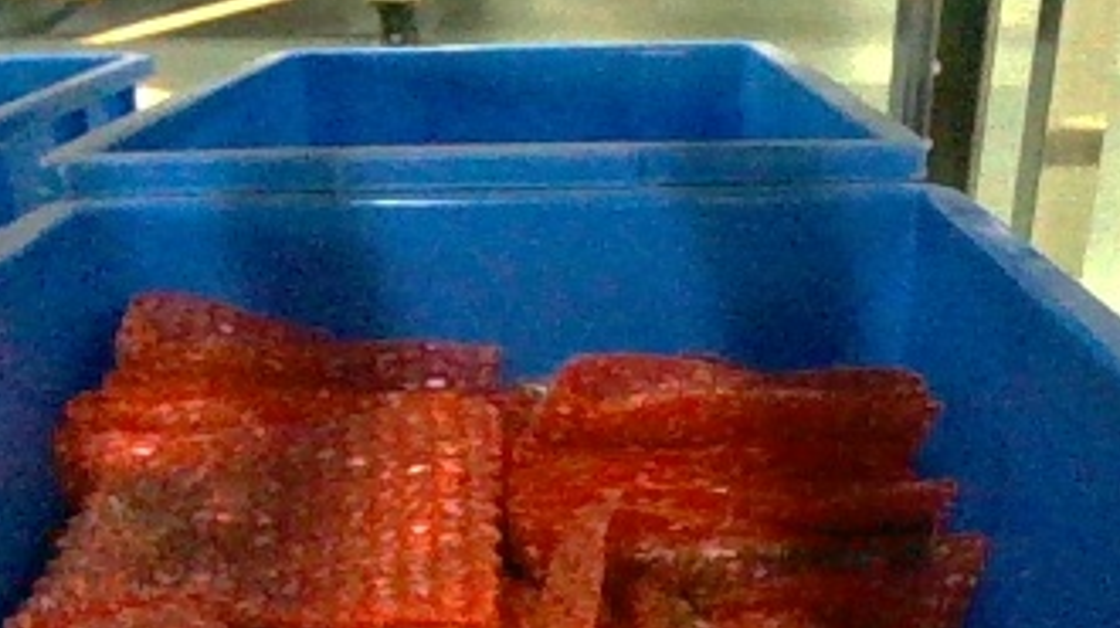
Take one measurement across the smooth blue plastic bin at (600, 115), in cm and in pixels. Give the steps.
True size ≈ 35.1 cm
Edges: (116, 124), (869, 111)
Size in pixels = √((869 − 116)² + (124 − 111)²) = 753 px
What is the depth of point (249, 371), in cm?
48.4
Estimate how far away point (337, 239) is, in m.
0.521
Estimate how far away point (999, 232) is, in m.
0.478
